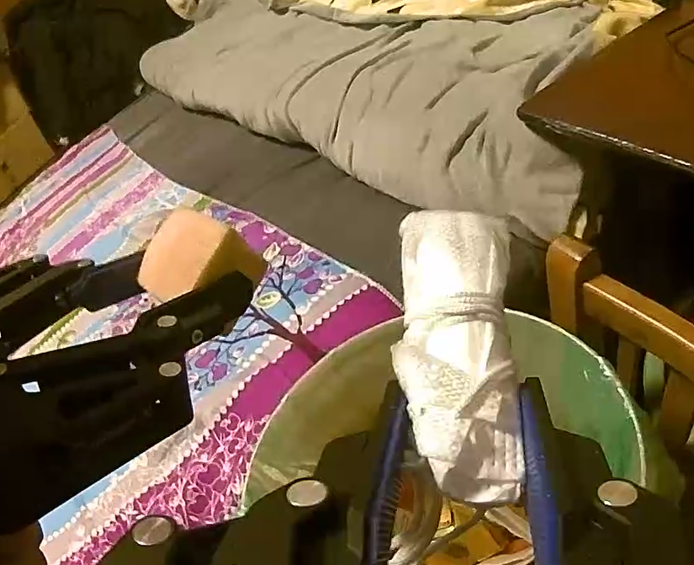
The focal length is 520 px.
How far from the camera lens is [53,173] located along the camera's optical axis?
4.311 ft

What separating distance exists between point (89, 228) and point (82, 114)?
45.99 inches

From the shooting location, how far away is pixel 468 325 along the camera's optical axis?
120mm

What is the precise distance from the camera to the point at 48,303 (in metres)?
0.188

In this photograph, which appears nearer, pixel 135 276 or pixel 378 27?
pixel 135 276

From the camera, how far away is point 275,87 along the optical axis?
2.434ft

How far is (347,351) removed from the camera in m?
0.360

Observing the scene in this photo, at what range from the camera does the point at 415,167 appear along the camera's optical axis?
0.508 meters

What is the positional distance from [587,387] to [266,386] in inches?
9.95

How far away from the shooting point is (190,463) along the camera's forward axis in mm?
407

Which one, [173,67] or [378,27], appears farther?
[173,67]

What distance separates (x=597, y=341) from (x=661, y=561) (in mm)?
345

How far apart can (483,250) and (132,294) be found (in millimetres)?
157

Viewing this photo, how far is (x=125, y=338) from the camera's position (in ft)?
0.505

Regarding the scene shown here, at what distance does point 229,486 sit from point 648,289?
1.439ft

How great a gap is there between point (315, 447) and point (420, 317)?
257 millimetres

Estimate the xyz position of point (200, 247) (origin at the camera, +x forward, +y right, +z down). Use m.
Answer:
(0.200, -0.059, -0.013)

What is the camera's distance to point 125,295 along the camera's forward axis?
0.700 feet

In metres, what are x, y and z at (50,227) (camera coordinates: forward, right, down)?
(0.989, -0.655, -0.107)

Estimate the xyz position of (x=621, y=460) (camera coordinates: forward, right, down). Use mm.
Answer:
(254, 151, 105)

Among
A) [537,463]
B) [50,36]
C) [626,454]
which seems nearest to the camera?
[537,463]

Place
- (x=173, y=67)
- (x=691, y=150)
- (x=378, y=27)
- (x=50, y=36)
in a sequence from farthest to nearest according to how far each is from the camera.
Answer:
(x=50, y=36) > (x=173, y=67) > (x=378, y=27) > (x=691, y=150)

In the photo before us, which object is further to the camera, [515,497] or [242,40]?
[242,40]
